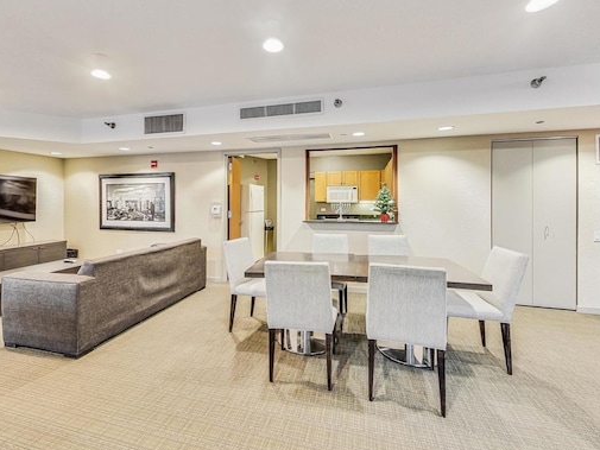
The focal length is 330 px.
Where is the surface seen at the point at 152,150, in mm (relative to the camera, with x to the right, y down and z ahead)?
(-2432, -1228, 5244)

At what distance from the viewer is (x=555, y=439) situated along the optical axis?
1.97 metres

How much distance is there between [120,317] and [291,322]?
1923 mm

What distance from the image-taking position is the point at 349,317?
3923 millimetres

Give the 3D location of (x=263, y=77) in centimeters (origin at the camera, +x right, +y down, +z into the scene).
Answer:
(-37, -144, 320)

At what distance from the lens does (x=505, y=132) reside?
430 centimetres

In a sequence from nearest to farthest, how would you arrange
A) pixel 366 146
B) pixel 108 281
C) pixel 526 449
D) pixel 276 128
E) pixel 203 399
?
pixel 526 449, pixel 203 399, pixel 108 281, pixel 276 128, pixel 366 146

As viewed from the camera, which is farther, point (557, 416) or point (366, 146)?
point (366, 146)

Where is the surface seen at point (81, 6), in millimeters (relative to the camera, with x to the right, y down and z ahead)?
(-1370, -1366, 1968)

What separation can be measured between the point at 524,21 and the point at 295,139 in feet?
8.77

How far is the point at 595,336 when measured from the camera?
353cm

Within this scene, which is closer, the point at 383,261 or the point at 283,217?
the point at 383,261

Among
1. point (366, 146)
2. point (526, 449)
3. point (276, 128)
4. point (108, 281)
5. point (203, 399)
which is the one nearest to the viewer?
point (526, 449)

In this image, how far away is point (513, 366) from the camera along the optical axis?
283cm

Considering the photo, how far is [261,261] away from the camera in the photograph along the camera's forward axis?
3267mm

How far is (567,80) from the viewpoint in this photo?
311 cm

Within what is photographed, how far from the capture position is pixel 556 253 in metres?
4.36

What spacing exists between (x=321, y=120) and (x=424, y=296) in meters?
2.35

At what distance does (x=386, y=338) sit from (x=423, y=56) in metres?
2.30

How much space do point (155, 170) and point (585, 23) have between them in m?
5.60

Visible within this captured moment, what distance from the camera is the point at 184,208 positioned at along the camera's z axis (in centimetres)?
560

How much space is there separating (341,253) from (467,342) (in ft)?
4.98

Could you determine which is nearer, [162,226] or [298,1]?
[298,1]
